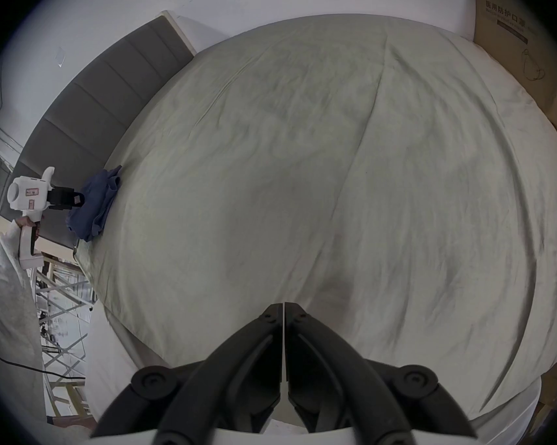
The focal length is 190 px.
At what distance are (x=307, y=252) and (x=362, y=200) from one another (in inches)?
2.36

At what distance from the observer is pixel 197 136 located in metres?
0.244

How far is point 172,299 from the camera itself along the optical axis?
16.3 cm

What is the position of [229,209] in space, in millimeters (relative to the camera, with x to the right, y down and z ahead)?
(-47, -13, 175)

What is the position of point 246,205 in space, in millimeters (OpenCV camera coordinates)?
(-30, -16, 169)

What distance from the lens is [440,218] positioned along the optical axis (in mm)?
109

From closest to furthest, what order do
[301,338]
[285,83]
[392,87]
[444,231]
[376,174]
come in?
[301,338]
[444,231]
[376,174]
[392,87]
[285,83]

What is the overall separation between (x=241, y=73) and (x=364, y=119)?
28.8 cm

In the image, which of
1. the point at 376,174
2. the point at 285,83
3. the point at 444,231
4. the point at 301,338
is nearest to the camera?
the point at 301,338

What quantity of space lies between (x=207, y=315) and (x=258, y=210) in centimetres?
10.6

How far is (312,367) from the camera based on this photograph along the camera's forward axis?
6.0cm

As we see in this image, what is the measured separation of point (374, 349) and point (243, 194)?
0.171 m

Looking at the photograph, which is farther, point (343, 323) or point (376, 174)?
point (376, 174)

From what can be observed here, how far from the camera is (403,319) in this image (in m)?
0.096

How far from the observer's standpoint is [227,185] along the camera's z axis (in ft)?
0.608

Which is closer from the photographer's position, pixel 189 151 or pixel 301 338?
pixel 301 338

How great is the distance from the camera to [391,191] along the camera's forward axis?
0.131m

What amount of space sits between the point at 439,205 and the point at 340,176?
0.090 metres

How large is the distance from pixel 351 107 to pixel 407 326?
217 millimetres

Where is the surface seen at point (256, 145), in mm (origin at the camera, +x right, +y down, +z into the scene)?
(-24, -85, 193)

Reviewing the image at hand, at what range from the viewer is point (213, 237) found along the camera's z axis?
0.170 m

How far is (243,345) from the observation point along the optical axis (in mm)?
61
